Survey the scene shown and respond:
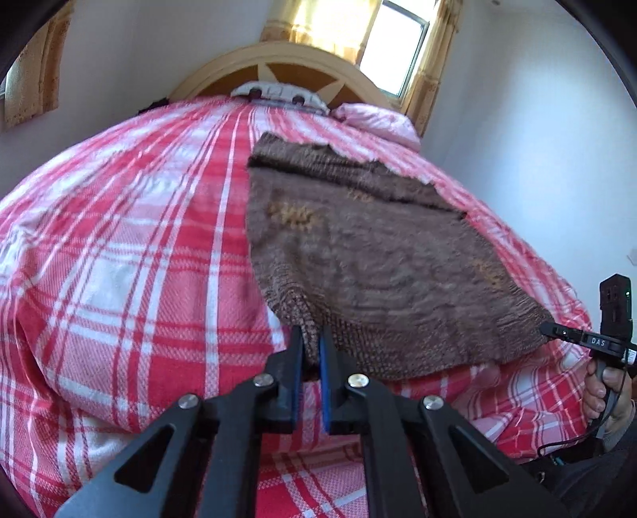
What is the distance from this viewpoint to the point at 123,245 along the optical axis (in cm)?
15.6

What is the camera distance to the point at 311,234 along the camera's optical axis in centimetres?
22.7

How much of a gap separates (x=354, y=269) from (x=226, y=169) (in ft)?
0.82

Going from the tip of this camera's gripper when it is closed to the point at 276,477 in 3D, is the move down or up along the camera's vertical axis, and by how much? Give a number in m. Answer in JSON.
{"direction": "down", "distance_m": 0.109}

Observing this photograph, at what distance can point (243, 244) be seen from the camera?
0.20 m

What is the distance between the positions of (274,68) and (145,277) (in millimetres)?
1846

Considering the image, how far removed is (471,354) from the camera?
16.3 cm

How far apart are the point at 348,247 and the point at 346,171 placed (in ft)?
0.79

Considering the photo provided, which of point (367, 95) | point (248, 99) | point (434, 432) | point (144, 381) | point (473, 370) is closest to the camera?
point (434, 432)

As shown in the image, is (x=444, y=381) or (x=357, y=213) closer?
(x=444, y=381)

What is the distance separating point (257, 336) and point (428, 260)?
0.677 ft

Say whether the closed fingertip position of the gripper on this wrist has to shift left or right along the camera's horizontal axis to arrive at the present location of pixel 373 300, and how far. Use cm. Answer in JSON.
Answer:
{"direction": "right", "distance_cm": 4.6}

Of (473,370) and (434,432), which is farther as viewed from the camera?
(473,370)

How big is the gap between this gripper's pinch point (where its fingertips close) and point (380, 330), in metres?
0.05

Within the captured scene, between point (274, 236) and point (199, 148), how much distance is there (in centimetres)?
31.9

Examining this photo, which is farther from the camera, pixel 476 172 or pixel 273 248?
pixel 476 172

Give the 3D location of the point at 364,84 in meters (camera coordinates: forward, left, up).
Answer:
(1.426, -0.403, 1.420)

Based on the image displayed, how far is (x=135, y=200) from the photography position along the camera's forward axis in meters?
0.20

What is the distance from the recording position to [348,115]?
4.154 feet

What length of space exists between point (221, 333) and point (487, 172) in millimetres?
2239

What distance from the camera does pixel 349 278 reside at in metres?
0.19

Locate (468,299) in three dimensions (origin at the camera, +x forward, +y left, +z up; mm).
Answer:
(220, -169, -31)

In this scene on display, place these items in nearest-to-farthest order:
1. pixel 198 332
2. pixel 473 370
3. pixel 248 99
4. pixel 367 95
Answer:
pixel 198 332 → pixel 473 370 → pixel 248 99 → pixel 367 95

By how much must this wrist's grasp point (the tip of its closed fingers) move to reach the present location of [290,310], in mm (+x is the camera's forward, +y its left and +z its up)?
(8, 12, 12)

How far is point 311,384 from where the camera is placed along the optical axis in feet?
0.40

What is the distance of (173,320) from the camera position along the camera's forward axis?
0.13m

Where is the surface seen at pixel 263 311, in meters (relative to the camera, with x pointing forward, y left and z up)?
(0.154, 0.031, -0.027)
